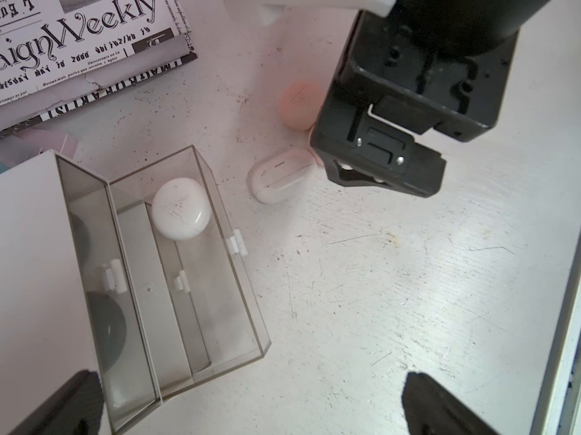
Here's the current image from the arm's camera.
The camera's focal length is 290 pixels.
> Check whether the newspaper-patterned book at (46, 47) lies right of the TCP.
No
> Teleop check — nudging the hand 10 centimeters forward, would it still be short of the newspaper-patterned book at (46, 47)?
Yes
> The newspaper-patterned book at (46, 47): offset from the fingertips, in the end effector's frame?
22.1 centimeters left / 10.5 centimeters up / 27.6 centimeters forward
